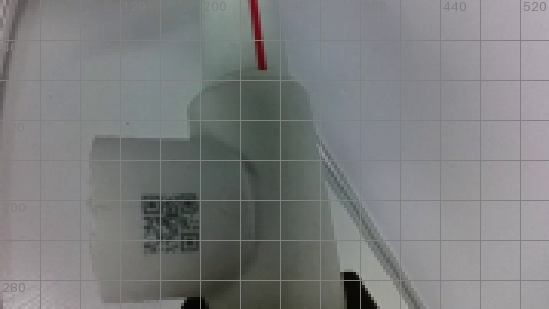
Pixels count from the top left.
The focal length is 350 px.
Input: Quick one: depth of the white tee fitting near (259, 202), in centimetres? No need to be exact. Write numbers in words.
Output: Seven centimetres.
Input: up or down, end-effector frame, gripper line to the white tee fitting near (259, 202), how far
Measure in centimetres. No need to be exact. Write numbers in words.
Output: Up by four centimetres.
